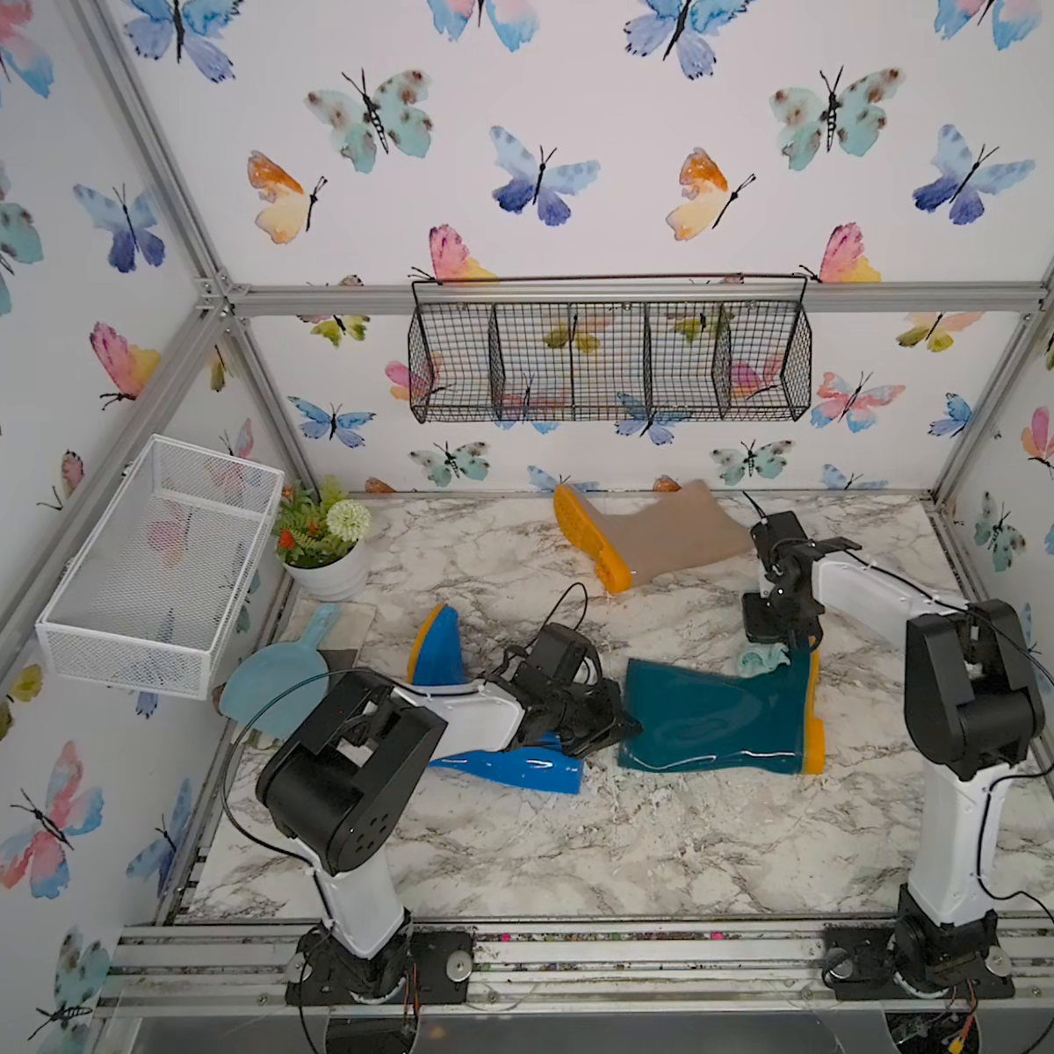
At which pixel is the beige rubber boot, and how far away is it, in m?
(625, 552), 1.071 m
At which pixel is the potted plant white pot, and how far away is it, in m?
(340, 576), 1.020 m
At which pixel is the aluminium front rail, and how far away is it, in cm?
(176, 969), 76.3 cm
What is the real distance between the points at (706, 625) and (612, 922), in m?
0.445
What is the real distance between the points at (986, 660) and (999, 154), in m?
0.660
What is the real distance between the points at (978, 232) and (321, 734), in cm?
100.3
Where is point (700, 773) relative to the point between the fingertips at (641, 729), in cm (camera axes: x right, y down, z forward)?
7.9, 5.6, -1.3
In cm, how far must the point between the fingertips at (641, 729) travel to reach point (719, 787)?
12.8
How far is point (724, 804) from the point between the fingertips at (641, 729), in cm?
14.5
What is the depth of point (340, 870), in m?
0.472
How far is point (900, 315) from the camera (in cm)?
100.1
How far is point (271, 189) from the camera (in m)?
0.855
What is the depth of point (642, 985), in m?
0.744
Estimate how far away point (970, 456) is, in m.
1.174
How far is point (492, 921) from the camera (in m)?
0.800
